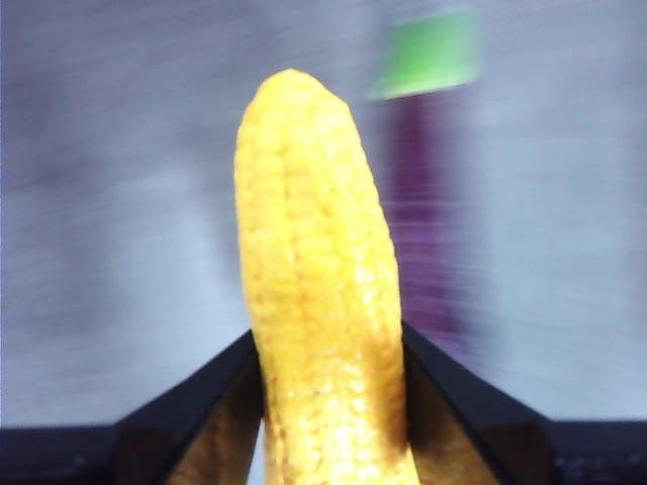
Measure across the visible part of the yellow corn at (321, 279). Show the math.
True span ≈ 3.6 cm
Edge pixels: (244, 287), (396, 272)
Apparent span = sqrt((396 - 244)^2 + (287 - 272)^2) = 153 px
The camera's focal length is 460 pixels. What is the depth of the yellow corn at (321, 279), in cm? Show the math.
Distance from the camera = focal length * true span / apparent span = 460 * 3.6 / 153 = 10.8 cm
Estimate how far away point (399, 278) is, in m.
0.232
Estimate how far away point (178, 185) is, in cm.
19.2
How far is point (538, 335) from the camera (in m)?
0.261
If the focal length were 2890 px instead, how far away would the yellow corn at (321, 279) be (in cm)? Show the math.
Distance from the camera = focal length * true span / apparent span = 2890 * 3.6 / 153 = 68.0 cm
